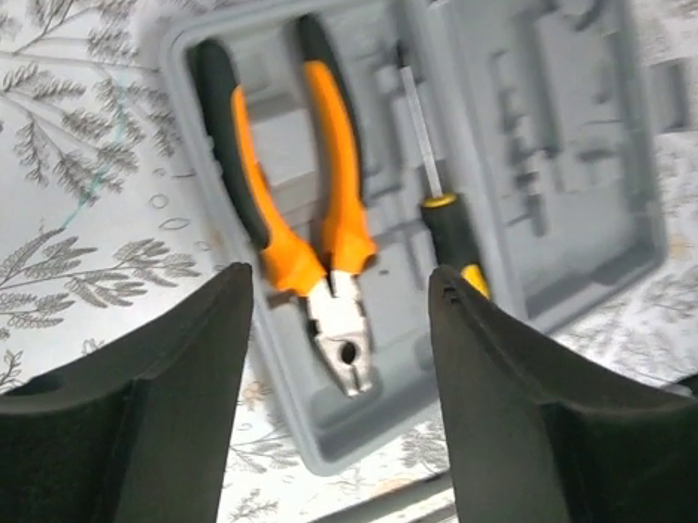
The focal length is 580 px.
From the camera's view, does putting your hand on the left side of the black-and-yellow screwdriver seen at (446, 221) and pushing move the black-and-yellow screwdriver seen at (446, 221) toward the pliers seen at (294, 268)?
No
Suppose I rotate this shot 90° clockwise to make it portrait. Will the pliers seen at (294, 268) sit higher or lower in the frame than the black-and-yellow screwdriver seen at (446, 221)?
Higher
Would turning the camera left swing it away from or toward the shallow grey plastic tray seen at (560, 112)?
Away from
